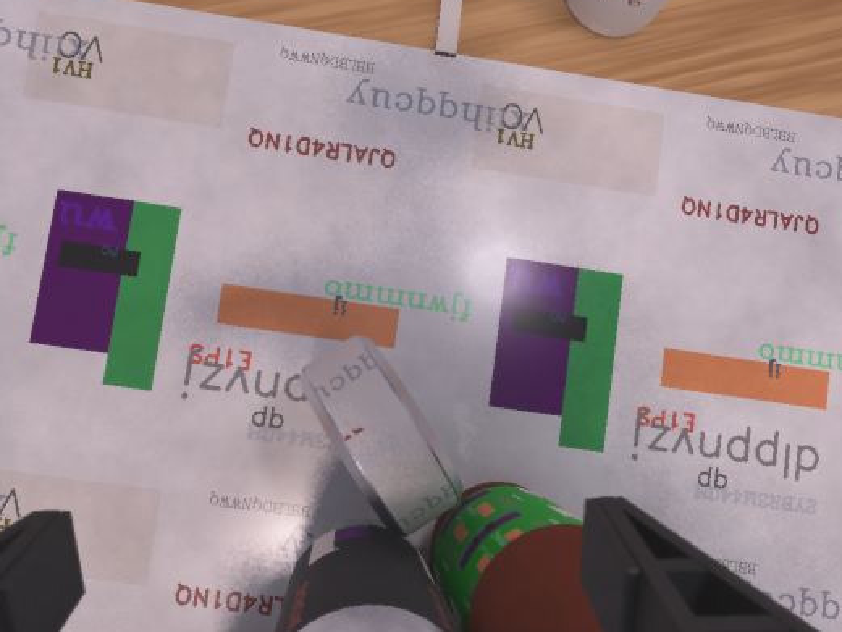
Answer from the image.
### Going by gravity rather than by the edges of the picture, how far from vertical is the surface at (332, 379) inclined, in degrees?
43 deg

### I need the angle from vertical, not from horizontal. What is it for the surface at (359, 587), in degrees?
0 deg

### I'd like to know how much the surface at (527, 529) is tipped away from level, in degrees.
90 deg

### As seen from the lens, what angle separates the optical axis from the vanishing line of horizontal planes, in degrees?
81 deg

